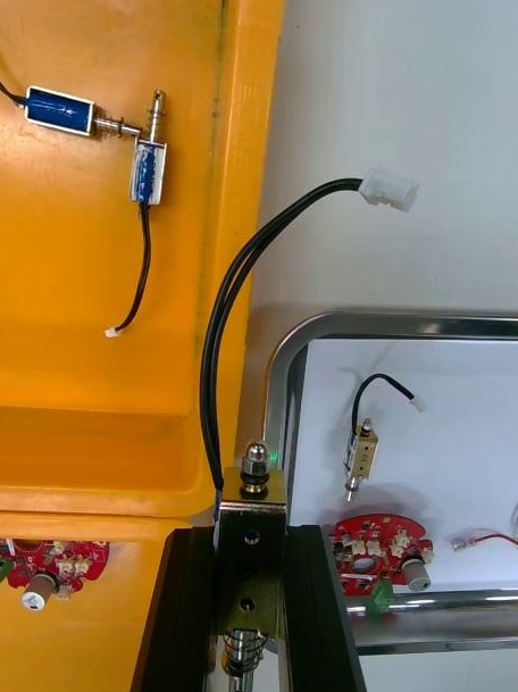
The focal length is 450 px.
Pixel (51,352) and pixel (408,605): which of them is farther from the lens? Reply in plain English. From the camera's viewpoint, the farther of pixel (51,352) and pixel (408,605) is pixel (408,605).
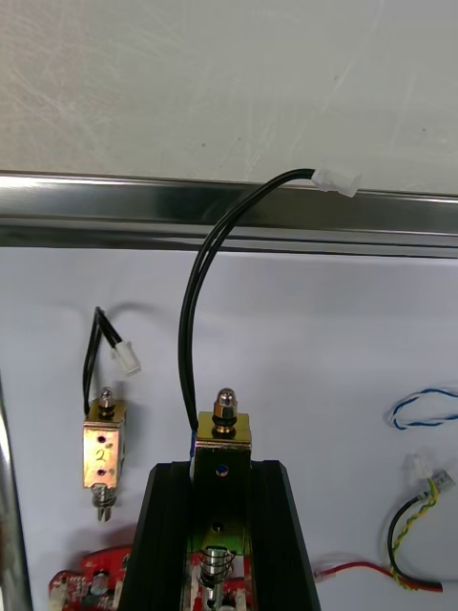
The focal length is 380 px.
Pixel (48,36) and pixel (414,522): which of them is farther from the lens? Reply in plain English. From the camera's viewpoint, the farther of pixel (48,36) and pixel (414,522) is pixel (414,522).
